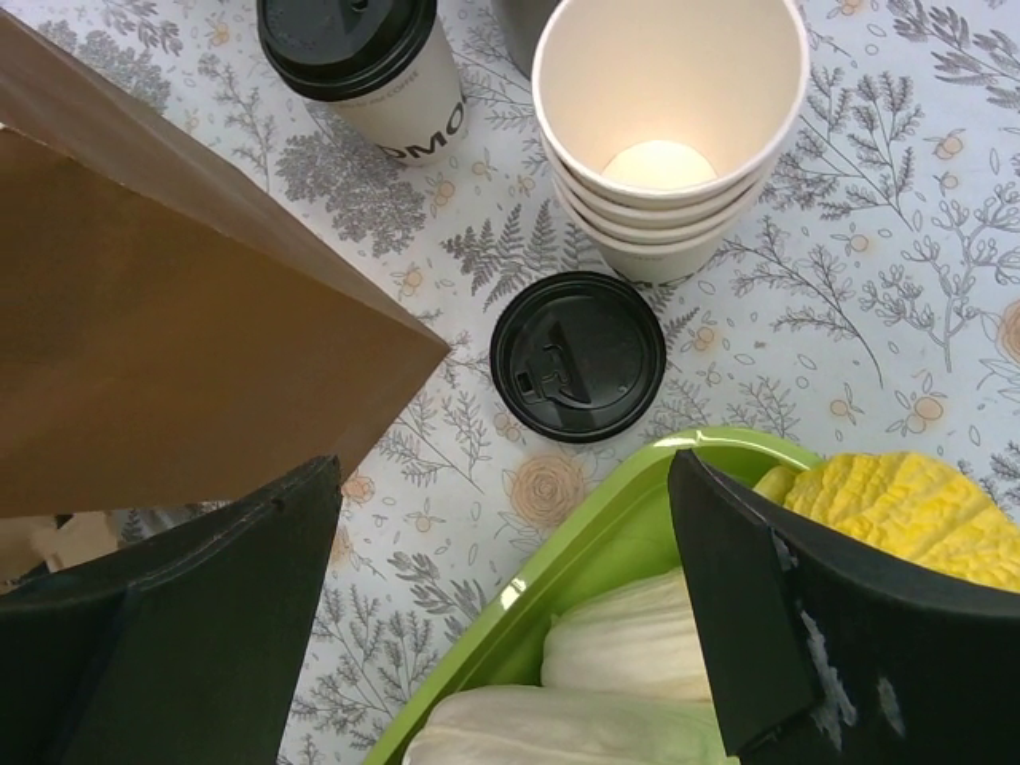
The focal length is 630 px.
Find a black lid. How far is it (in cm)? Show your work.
Position in the image: (579, 346)
Edge pixels: (517, 417), (639, 295)
Size in pixels = √((639 − 517)² + (417 − 295)²) = 173 px
Real size ≈ 9.2 cm
Depth = focal length × real size / size in pixels = 630 × 9.2 / 173 = 33.5 cm
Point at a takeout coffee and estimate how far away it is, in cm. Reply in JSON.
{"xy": [373, 59], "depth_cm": 28.3}
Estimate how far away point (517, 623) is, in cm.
29.7
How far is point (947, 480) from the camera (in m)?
0.208
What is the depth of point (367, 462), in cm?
38.5
